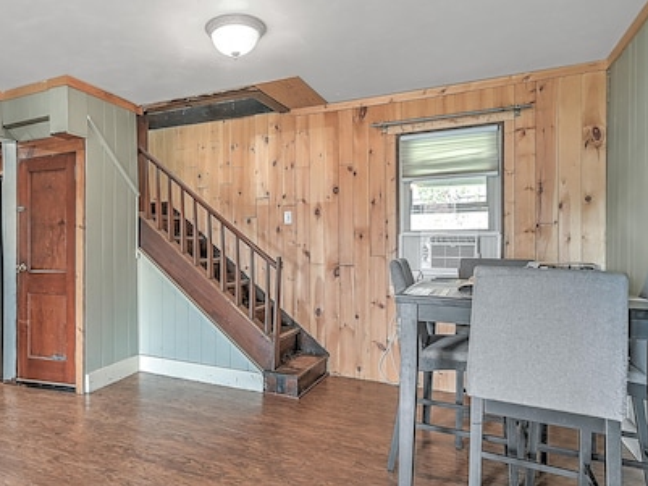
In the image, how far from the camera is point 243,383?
382 centimetres

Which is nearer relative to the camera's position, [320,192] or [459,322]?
[459,322]

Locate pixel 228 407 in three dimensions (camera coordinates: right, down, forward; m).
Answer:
(-0.72, 1.22, 3.35)

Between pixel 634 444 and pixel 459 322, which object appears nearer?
pixel 459 322

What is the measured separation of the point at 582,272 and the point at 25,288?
396 centimetres

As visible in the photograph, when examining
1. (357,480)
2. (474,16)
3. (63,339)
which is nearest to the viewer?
(357,480)

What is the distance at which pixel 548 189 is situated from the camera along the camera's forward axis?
3879 millimetres

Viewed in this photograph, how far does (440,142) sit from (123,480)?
3.41m

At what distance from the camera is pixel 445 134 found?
4.09m

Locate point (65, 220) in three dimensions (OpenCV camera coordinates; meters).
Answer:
(-2.15, -0.19, 3.57)

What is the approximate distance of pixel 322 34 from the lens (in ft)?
9.46

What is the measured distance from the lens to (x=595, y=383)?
175 cm

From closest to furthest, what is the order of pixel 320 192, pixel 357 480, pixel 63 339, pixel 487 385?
pixel 487 385
pixel 357 480
pixel 63 339
pixel 320 192

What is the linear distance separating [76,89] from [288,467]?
10.3 ft

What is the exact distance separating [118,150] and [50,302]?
57.2 inches

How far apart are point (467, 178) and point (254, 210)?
195 cm

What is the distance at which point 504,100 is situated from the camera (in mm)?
3948

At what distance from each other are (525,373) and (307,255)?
281 centimetres

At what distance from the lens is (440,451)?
285cm

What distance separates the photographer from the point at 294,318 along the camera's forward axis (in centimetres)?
450

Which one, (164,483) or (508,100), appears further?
(508,100)

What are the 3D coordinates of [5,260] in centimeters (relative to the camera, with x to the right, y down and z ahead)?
(-282, 16, 372)

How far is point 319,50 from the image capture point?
10.2 ft
